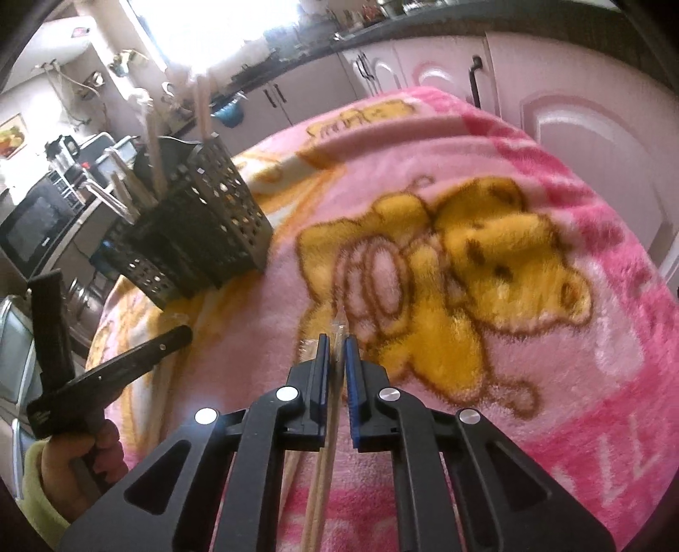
I'd like the distance from the camera to the blanket at column 488, row 263. In mm, please.
150 millimetres
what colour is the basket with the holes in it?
The basket is black.
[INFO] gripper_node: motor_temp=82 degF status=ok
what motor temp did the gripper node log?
It logged a motor temp of 82 degF.
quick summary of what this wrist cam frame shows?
A gripper is holding thin sticks over a pink blanket with a teddy bear design in a kitchen, with a black perforated basket of utensils on the blanket and a hand holding another gripper at the left.
